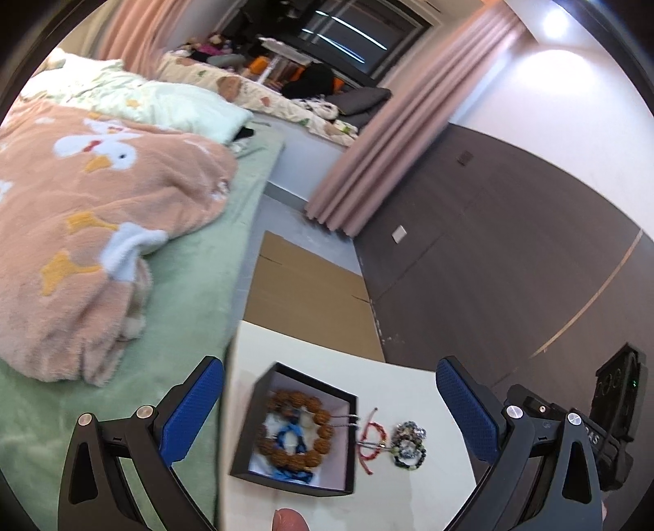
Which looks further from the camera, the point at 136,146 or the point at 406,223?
the point at 406,223

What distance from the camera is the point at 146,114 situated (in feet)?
1.40

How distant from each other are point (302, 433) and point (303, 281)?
1.02 metres

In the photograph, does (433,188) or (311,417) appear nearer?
(311,417)

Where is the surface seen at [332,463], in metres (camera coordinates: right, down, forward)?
(0.003, 0.193, 0.221)

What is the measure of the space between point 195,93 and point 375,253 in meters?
1.34

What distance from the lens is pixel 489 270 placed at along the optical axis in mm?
847

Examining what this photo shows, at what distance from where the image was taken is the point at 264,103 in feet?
4.03

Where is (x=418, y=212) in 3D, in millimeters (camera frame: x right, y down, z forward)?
(521, -419, 1366)

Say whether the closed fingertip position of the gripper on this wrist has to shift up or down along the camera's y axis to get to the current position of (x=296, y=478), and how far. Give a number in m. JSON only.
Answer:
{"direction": "down", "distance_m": 0.151}

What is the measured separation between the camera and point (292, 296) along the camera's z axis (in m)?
1.11

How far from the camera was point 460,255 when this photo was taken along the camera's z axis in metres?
1.00

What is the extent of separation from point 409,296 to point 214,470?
114.3 centimetres

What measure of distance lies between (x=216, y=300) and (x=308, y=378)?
0.17 m

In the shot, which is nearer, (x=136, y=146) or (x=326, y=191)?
(x=136, y=146)

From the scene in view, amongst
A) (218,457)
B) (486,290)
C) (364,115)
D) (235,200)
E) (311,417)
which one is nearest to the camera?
(218,457)

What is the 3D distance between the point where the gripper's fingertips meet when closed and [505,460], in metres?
0.10

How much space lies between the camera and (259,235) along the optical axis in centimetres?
128.3

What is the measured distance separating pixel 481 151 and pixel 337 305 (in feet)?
3.81

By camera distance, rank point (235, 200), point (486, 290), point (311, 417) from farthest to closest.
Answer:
point (486, 290) > point (235, 200) > point (311, 417)

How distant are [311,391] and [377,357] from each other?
0.95 meters

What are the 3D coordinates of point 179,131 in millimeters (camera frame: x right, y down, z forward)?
(-383, -392, 473)

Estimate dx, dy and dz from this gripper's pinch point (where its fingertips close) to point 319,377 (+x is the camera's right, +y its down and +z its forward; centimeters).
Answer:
(-1.4, 9.3, 19.9)

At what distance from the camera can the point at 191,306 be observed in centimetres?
28.5

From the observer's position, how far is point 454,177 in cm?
118.0

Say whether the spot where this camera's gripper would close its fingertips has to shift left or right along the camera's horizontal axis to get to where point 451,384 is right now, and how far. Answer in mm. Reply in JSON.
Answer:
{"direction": "right", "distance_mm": 51}

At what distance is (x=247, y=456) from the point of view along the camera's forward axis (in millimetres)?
160
